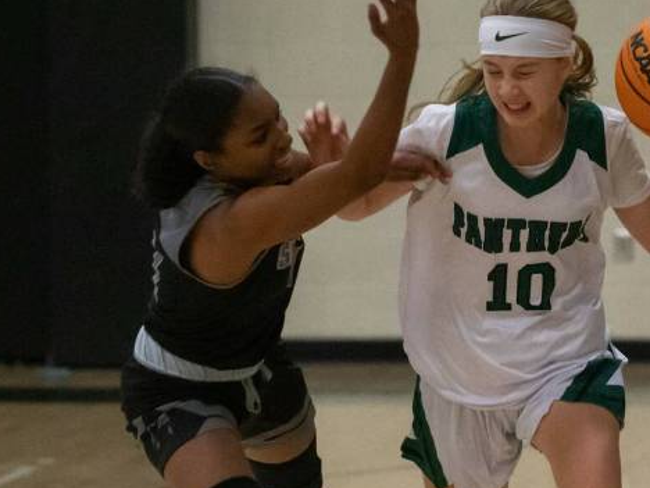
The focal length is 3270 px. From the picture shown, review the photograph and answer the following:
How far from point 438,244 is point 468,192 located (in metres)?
0.19

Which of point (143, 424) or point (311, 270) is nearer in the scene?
point (143, 424)

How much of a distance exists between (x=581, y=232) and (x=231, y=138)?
983 mm

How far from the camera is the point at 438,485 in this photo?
7.74 meters

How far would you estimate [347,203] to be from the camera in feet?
22.3

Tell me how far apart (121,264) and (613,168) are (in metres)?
10.4

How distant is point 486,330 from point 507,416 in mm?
211

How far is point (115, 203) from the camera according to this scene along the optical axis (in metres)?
17.9

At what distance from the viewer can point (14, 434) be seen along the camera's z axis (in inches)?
599

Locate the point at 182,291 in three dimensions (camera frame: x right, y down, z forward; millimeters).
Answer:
(-323, 107, 7416)

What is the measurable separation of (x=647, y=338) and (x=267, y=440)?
10133mm

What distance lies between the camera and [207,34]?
1808 cm

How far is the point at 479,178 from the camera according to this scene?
7617 mm

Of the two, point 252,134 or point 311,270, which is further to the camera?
point 311,270

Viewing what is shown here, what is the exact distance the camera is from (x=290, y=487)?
835 cm

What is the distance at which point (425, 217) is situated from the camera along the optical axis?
7740 mm

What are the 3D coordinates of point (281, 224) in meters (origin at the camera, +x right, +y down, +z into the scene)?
(-0.09, -0.04, 6.85)

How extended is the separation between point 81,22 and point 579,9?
2.71m

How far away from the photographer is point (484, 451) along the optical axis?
7684 millimetres

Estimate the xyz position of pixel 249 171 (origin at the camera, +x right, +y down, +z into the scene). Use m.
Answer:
(-0.17, -0.16, 7.27)
